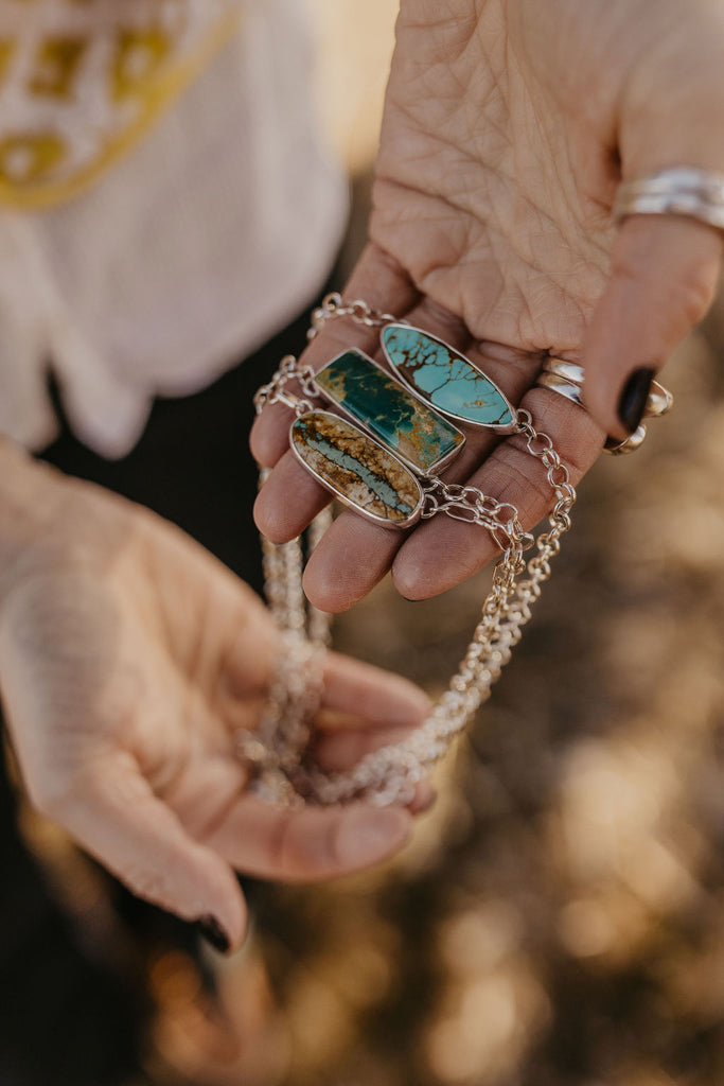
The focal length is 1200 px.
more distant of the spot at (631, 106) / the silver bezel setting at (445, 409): silver bezel setting at (445, 409)
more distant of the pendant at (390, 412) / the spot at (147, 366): spot at (147, 366)
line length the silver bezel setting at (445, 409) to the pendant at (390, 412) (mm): 16
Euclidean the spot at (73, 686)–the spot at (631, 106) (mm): 203
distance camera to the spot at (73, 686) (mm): 328
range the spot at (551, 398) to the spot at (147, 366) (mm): 142
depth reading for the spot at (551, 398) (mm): 308
